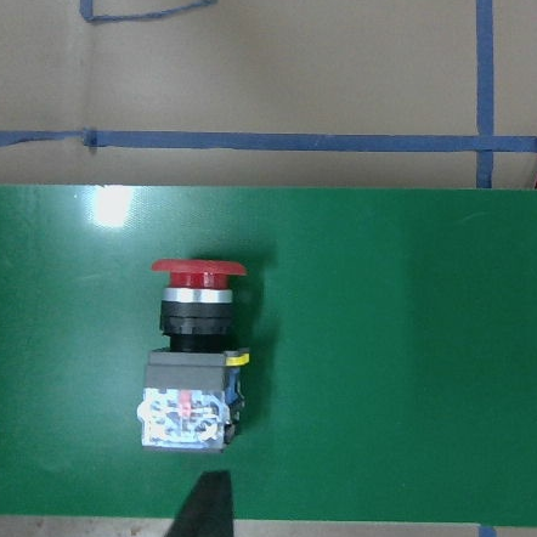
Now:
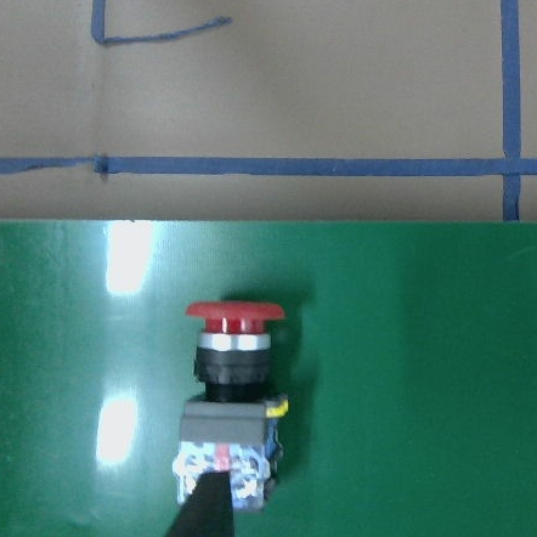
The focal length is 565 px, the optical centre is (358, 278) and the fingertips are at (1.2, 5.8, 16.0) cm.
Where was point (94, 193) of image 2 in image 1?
[81, 165]
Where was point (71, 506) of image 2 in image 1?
[41, 453]
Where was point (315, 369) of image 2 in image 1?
[276, 326]
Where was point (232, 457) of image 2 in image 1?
[194, 402]
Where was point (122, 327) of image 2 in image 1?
[91, 285]
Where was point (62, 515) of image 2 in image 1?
[33, 462]
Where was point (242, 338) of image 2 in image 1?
[205, 292]
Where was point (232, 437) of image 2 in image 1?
[194, 384]
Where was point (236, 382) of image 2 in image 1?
[198, 332]
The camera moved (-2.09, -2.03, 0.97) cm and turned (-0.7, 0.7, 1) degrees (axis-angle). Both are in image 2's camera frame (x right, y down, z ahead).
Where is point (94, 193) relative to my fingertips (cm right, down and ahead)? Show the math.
Same point in image 1: (81, 165)
Lens distortion: small
Without the rotation = (81, 165) rotated by (0.7, -0.7, -1) degrees = (70, 162)
Disparity in y = 162 - 193 = -31 px
Pixels from centre = 162 - 278 = -116 px
Depth = (focal length * move down - pixels from centre * move ahead) / disparity = (565 * (-2.03) - (-116) * 0.97) / (-31) = (-1146.95 - (-112.52)) / (-31) = -1034.43 / (-31) = 33.4 cm
Right of the camera = (x - centre x) * depth / focal length = (94 - 358) * 33.4 / 565 = -15.6 cm
Down from the camera = (y - centre y) * depth / focal length = (193 - 278) * 33.4 / 565 = -5.0 cm
Offset = (right, down, depth) - fingertips = (-15.6, -5.0, 33.4) - (1.2, 5.8, 16.0) = (-16.8, -10.8, 17.4) cm
Between the fingers? no
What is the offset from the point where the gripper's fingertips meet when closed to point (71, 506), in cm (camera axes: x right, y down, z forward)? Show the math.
Same point in image 1: (41, 453)
Lens distortion: small
Without the rotation = (41, 453) rotated by (0.7, -0.7, -1) degrees = (36, 452)
Disparity in y = 452 - 506 = -54 px
Pixels from centre = 452 - 278 = 174 px
Depth = (focal length * move down - pixels from centre * move ahead) / disparity = (565 * (-2.03) - 174 * 0.97) / (-54) = (-1146.95 - 168.78) / (-54) = -1315.73 / (-54) = 24.4 cm
Right of the camera = (x - centre x) * depth / focal length = (71 - 358) * 24.4 / 565 = -12.4 cm
Down from the camera = (y - centre y) * depth / focal length = (506 - 278) * 24.4 / 565 = 9.8 cm
Offset = (right, down, depth) - fingertips = (-12.4, 9.8, 24.4) - (1.2, 5.8, 16.0) = (-13.6, 4.0, 8.4) cm
Between the fingers? no
